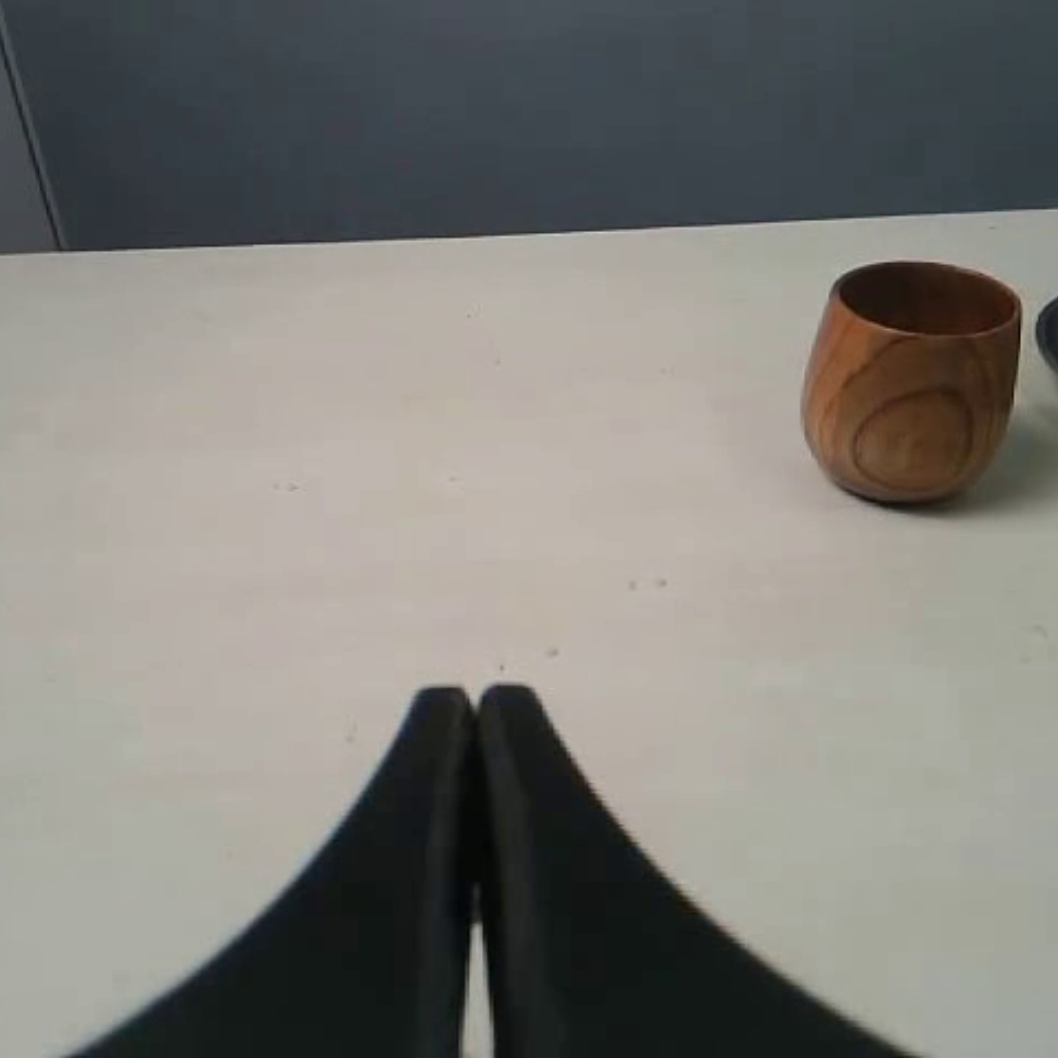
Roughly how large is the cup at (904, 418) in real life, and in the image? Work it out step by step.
True span ~ 9.6 cm
Endpoints: (890, 503), (930, 264)
Span in pixels = sqrt((930 - 890)**2 + (503 - 264)**2) = 242 px
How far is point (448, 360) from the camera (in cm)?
54.2
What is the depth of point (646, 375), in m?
0.520
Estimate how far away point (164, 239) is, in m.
0.908
